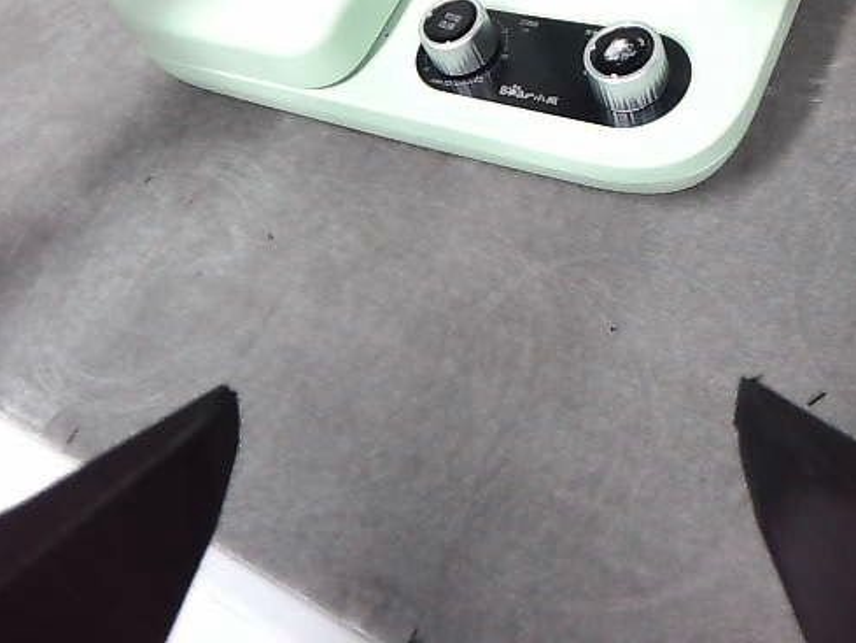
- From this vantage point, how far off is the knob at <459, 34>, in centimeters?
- The depth is 36.1 cm.
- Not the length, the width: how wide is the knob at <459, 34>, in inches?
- The knob at <459, 34>: about 1.3 in.
